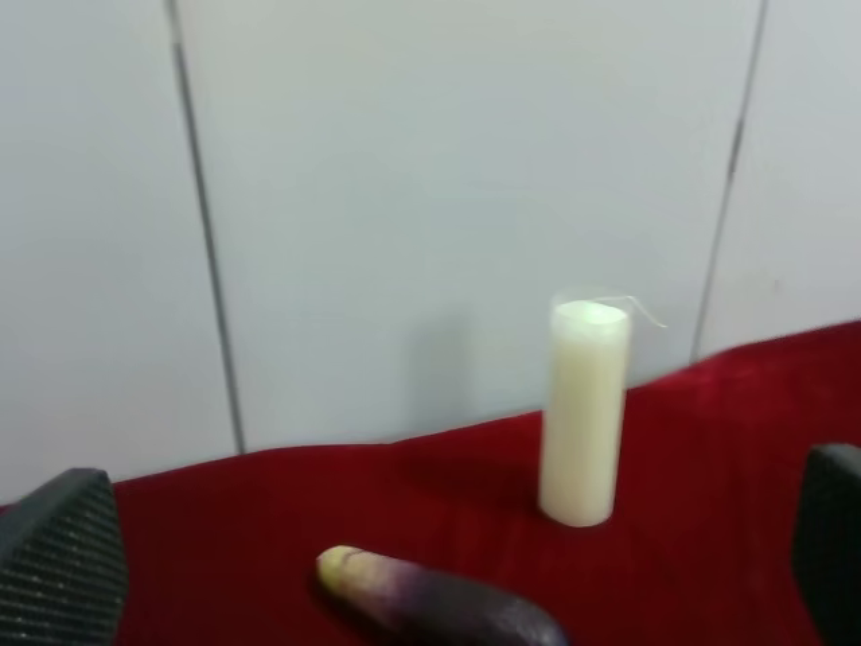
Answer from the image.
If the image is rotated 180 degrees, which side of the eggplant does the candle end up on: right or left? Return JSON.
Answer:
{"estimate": "left"}
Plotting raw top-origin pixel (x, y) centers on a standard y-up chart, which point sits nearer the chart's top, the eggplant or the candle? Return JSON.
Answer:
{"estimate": "the eggplant"}
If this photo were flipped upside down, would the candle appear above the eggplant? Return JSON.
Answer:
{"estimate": "no"}
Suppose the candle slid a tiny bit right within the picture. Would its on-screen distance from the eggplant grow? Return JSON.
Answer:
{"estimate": "yes"}
